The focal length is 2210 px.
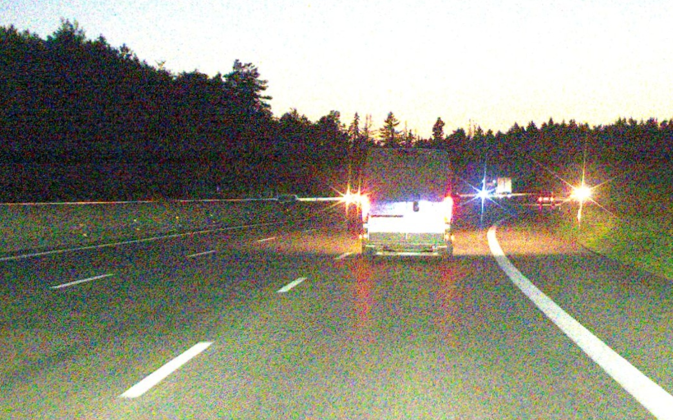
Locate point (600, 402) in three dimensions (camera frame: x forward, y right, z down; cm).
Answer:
(1619, 195, 141)

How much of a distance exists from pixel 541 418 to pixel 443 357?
5.44 metres

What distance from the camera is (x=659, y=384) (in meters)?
17.6

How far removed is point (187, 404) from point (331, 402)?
1063 millimetres

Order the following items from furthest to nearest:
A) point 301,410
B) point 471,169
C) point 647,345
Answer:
point 471,169 > point 647,345 > point 301,410

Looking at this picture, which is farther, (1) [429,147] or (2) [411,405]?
(1) [429,147]

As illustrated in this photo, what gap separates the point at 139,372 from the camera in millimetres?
18504

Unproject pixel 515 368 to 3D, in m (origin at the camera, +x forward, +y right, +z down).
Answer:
(19.10, 1.55, 1.36)

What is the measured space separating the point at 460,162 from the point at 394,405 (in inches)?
1229

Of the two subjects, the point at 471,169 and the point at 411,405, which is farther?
the point at 471,169

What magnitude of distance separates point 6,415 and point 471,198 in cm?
3231

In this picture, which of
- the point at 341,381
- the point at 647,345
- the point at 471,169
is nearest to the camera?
the point at 341,381

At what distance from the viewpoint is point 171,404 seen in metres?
15.8

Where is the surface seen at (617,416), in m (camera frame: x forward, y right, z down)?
(15.19, 1.94, 1.42)

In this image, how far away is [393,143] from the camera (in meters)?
46.7

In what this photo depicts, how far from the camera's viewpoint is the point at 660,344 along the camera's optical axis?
22.4 metres

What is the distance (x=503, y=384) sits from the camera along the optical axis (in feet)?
57.4

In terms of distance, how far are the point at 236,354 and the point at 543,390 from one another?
4.17 metres

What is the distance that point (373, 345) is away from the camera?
2175 cm

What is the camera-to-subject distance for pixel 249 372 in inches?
728

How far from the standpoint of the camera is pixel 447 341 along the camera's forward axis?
22.5 metres

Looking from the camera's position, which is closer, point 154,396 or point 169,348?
point 154,396

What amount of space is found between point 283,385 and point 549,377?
240cm
